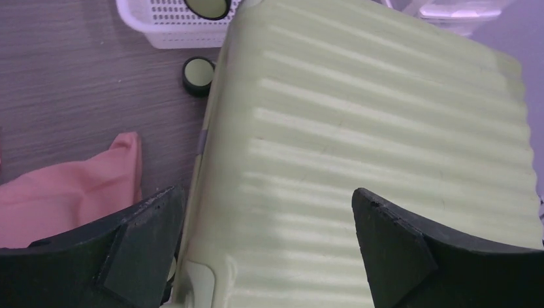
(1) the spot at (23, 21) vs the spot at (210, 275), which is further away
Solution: the spot at (23, 21)
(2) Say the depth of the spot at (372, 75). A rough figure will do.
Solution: around 0.30 m
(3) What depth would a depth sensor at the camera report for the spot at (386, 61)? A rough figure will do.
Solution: around 0.31 m
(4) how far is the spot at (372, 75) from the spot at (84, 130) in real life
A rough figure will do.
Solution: around 0.41 m
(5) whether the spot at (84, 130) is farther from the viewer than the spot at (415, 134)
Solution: yes
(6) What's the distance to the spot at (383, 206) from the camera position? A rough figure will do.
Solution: around 0.11 m
